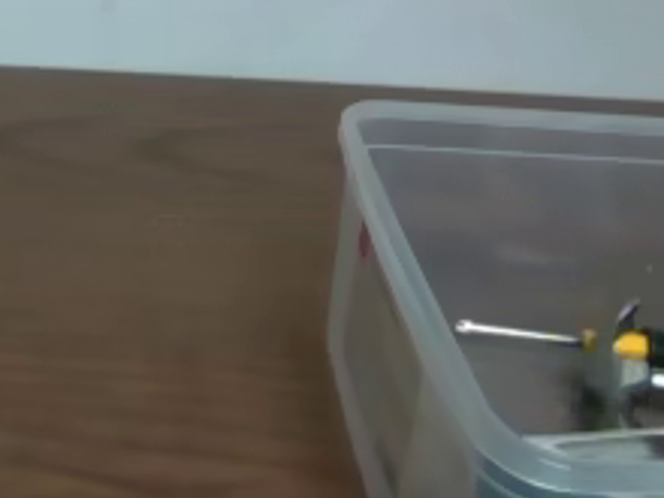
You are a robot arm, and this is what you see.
the spot at 61,152 camera distance: 50 centimeters.
more remote of the spot at 146,37 and the spot at 255,288: The spot at 146,37.
front-most of the spot at 641,475, the spot at 611,439: The spot at 641,475.
estimated depth of the spot at 182,140: 54 centimeters.
straight-line distance the spot at 61,152 to the spot at 255,288: 14 centimeters.
the spot at 230,321 camera depth: 41 centimeters.
dist the spot at 146,37 to the spot at 641,475: 43 centimeters.
